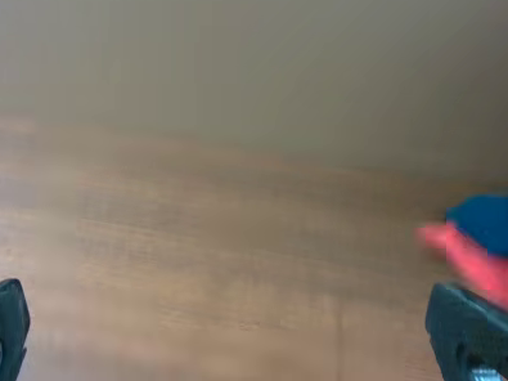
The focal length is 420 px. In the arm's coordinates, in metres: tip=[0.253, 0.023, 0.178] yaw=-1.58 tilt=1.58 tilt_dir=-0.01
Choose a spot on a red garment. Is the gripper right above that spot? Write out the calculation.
Red garment: pixel (493, 274)
Going straight down, the gripper lands: below the image
Error right in the image ≈ 0.279 m
Error up in the image ≈ 0.258 m
Image right, in the arm's axes = (cos(yaw), sin(yaw)) = (cos(-1.58), sin(-1.58)) = (-0.009, -1.000)
Image up, in the arm's axes = (-sin(yaw), cos(yaw)) = (1.000, -0.009)
Move = error right × image right + error up × image up = 0.279 × (-0.009, -1.000) + 0.258 × (1.000, -0.009) = (0.255, -0.281) m
Goal = tip + move = (0.253, 0.023) + (0.255, -0.281) = (0.508, -0.258) m
Length of the move = √(0.255² + (-0.281)²) = 0.379 m
Lined up (within 0.02 m)? 0.379 ≥ 0.02, so no
